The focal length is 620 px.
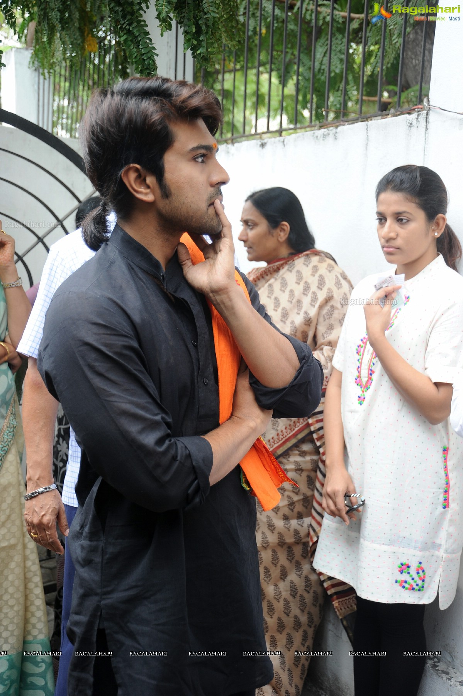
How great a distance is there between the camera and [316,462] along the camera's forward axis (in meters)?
2.68

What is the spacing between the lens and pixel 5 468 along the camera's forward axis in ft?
8.66

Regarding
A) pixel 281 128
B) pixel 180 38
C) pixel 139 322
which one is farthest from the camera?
pixel 180 38

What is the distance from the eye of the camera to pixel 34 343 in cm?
197

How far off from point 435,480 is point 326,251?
1.34 m

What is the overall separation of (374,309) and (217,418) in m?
0.90

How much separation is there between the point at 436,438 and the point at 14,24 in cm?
284

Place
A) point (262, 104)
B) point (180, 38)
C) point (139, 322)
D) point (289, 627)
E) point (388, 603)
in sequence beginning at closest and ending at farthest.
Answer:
point (139, 322), point (388, 603), point (289, 627), point (180, 38), point (262, 104)

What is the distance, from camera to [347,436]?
2293 millimetres

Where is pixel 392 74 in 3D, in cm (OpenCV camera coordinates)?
(120, -204, 461)

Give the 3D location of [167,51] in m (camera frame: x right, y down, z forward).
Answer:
(-0.42, -1.95, 4.07)

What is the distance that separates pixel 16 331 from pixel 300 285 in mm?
1264

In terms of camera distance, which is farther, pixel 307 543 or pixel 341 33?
pixel 341 33

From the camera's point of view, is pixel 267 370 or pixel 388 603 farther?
pixel 388 603

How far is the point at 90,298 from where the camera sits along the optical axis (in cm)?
120

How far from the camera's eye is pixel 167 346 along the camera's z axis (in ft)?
4.20

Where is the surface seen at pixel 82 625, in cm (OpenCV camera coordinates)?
(-30, 57, 127)

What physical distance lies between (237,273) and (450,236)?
1.05 meters

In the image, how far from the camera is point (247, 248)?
3.02 meters

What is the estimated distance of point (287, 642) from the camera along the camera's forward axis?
104 inches

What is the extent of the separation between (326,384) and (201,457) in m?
1.42

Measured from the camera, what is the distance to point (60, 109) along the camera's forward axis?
20.0ft

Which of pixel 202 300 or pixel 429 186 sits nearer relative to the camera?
pixel 202 300
